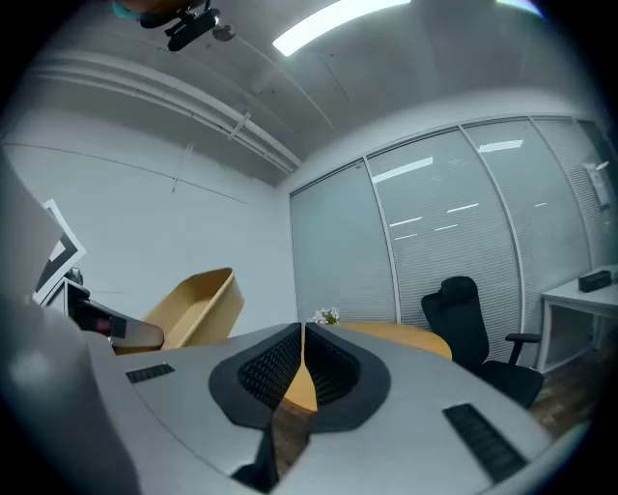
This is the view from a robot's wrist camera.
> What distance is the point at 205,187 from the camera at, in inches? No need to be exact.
48 in.
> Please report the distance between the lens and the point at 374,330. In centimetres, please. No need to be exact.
The point at 374,330 sits about 91 cm away.
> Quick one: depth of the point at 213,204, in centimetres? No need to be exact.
125 cm, roughly.
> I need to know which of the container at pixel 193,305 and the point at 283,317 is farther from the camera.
The point at 283,317 is more distant.
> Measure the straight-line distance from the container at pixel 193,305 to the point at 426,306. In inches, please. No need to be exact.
The distance is about 43 in.
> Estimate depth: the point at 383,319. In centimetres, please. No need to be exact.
About 110 cm.
